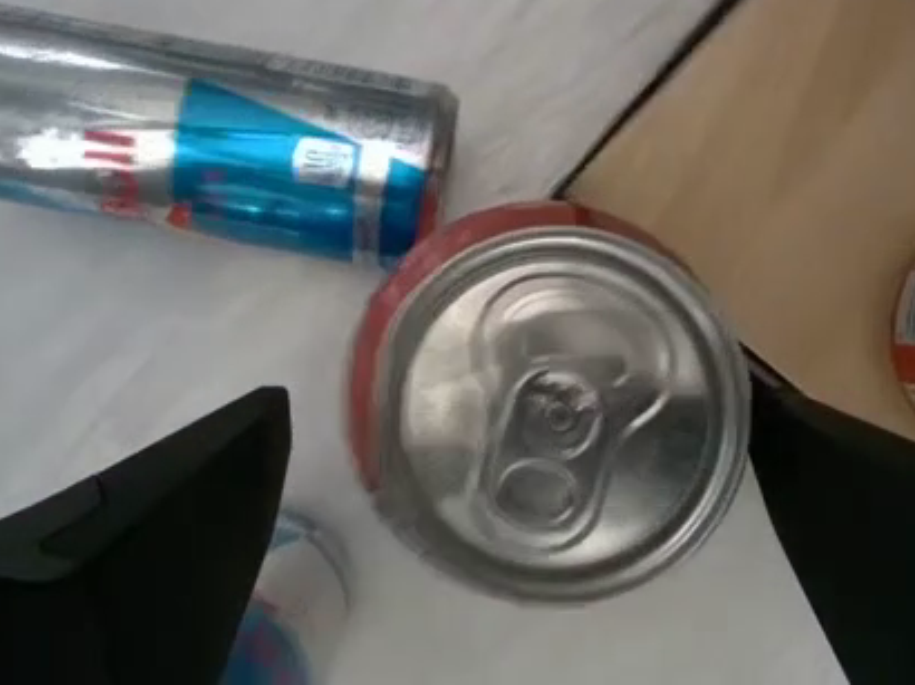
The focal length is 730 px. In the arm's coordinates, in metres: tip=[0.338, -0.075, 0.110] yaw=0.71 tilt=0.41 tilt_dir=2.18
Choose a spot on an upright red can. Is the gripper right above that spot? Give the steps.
Upright red can: at (552, 400)
Going straight down, the gripper lands at: (514, 416)
Offset right in the picture ≈ 0.005 m
Offset up in the picture ≈ 0.004 m
Picture right, in the arm's axes = (cos(yaw), sin(yaw)) = (cos(0.71), sin(0.71)) = (0.758, 0.652)
Picture up, in the arm's axes = (-sin(yaw), cos(yaw)) = (-0.652, 0.758)
Move = offset right × picture right + offset up × picture up = 0.005 × (0.758, 0.652) + 0.004 × (-0.652, 0.758) = (0.001, 0.006) m
New position = tip + move = (0.338, -0.075) + (0.001, 0.006) = (0.339, -0.069) m
Distance to move = √(0.001² + 0.006²) = 0.006 m
Lined up (within 0.02 m)? 0.006 < 0.02, so yes
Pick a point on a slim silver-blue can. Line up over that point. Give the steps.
Slim silver-blue can: at (175, 128)
Going straight down, the gripper lands at: (514, 416)
Offset right in the picture ≈ -0.075 m
Offset up in the picture ≈ 0.063 m
Picture right, in the arm's axes = (cos(yaw), sin(yaw)) = (cos(0.71), sin(0.71)) = (0.758, 0.652)
Picture up, in the arm's axes = (-sin(yaw), cos(yaw)) = (-0.652, 0.758)
Move = offset right × picture right + offset up × picture up = -0.075 × (0.758, 0.652) + 0.063 × (-0.652, 0.758) = (-0.098, -0.001) m
New position = tip + move = (0.338, -0.075) + (-0.098, -0.001) = (0.240, -0.076) m
Distance to move = √((-0.098)² + (-0.001)²) = 0.098 m
Already lined up (within 0.02 m)? 0.098 ≥ 0.02, so no
